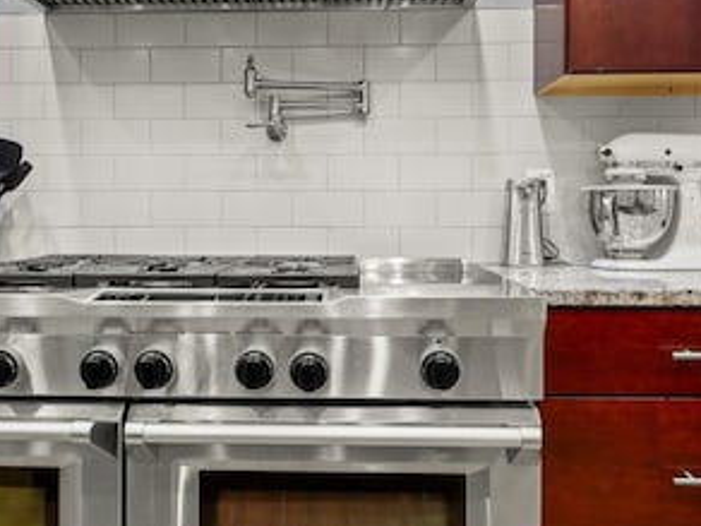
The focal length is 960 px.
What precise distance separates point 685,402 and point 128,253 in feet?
4.85

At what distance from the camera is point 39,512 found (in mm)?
1850

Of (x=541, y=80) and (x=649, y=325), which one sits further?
(x=541, y=80)

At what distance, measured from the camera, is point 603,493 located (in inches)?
74.8

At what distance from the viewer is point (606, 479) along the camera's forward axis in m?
1.90

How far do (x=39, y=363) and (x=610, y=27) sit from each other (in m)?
1.43

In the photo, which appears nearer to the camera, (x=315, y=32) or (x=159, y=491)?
(x=159, y=491)

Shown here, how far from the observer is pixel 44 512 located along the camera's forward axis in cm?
185

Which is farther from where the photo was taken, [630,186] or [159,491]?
[630,186]

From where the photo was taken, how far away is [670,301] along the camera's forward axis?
1.87 m

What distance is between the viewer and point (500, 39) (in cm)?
255

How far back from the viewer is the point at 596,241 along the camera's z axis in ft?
8.09

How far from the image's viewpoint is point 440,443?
5.83 ft

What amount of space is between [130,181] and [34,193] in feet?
0.88

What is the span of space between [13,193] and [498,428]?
154 cm

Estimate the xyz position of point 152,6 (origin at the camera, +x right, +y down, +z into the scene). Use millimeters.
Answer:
(-537, -696, 2541)

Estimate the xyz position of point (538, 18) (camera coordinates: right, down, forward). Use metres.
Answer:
(0.49, -0.64, 2.47)

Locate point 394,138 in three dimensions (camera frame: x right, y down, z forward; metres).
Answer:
(0.12, -0.34, 2.58)

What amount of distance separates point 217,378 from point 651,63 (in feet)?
3.94

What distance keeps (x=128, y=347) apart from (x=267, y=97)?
991mm

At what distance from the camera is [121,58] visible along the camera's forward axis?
102 inches
